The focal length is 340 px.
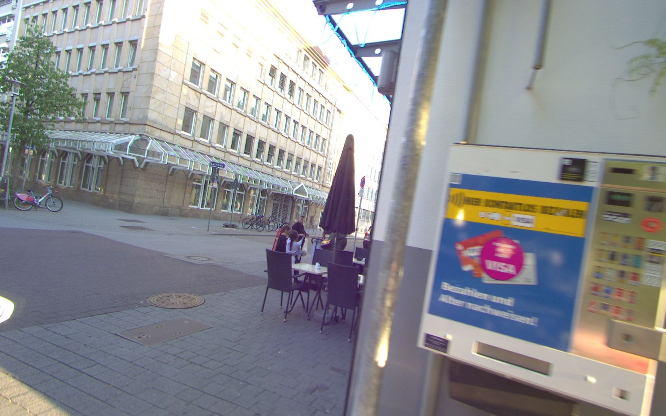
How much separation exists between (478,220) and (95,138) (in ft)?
77.0

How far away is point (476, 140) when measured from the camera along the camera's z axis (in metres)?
2.09

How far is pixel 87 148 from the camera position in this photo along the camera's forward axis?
18.9 m

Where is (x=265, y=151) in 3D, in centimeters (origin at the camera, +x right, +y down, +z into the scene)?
(-578, -531, 2878)

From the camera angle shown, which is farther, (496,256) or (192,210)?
(192,210)

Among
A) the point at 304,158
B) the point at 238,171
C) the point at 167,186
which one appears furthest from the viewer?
the point at 304,158

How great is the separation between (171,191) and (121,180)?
2721 millimetres

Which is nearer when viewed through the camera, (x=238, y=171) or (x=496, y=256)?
(x=496, y=256)

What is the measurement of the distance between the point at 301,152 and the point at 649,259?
109ft

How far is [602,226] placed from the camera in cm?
147

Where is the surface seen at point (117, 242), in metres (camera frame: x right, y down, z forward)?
(-6.45, 0.71, 10.15)

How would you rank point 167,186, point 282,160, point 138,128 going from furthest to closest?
point 282,160
point 167,186
point 138,128

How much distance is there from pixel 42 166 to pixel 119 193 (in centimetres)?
1020

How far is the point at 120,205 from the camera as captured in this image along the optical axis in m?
19.7

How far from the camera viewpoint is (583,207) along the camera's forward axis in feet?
5.01

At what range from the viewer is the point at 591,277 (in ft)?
4.80

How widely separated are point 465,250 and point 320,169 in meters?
36.7

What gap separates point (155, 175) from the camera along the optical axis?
20.1m

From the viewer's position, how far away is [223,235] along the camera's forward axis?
658 inches

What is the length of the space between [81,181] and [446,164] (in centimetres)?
2603

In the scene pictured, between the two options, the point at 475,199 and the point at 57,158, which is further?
the point at 57,158

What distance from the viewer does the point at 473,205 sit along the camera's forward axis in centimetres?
172

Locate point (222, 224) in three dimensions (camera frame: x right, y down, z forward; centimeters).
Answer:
(-739, 42, 2250)
